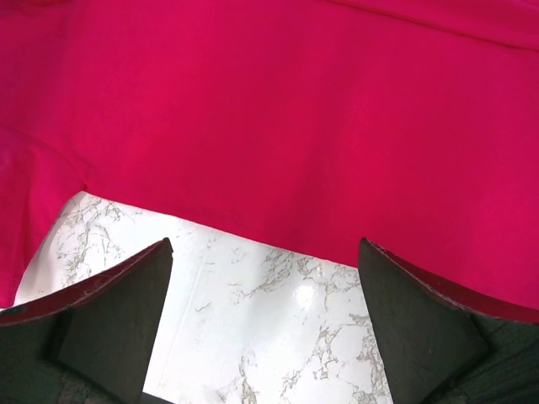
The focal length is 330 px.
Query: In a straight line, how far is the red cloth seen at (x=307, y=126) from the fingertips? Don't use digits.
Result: sixteen centimetres
